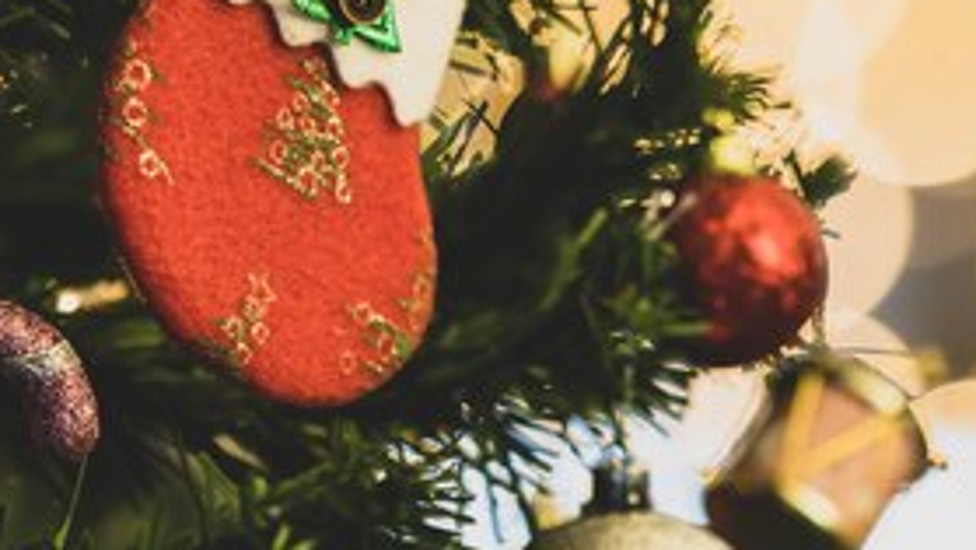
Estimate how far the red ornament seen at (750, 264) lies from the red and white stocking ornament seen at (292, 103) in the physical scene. 9.2 cm
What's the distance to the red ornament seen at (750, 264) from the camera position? 67.5 cm
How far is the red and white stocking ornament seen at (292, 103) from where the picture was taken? 66.1 cm
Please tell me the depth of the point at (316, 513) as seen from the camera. 63.8 cm
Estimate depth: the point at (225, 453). 70.9 cm
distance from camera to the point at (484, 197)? 70.1 cm
